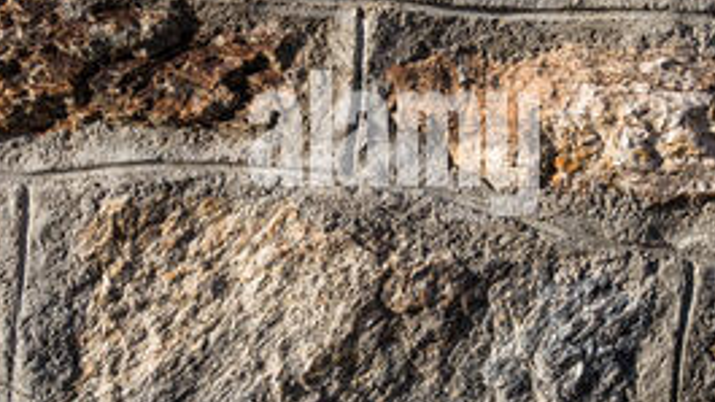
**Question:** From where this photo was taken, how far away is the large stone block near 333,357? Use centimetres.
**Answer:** 136

